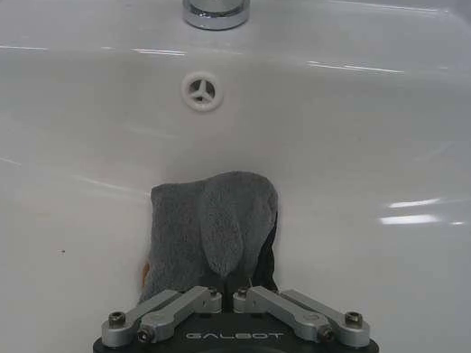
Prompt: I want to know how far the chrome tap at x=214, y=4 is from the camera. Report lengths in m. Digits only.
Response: 0.244

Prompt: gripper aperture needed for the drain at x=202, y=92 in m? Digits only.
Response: 0.028

